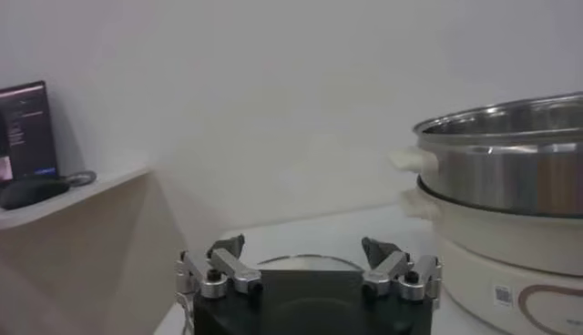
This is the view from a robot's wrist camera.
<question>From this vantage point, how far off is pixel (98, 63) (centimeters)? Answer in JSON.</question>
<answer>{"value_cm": 74.7}</answer>
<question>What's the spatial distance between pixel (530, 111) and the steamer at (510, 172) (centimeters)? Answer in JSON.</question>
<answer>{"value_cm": 25.1}</answer>
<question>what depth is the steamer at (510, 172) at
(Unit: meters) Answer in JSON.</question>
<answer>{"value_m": 0.262}</answer>
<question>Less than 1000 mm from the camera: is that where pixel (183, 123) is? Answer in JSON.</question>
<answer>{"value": true}</answer>
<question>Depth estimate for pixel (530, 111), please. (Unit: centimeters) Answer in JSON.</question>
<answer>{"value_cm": 43.6}</answer>
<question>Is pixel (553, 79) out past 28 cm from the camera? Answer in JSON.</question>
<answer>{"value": true}</answer>
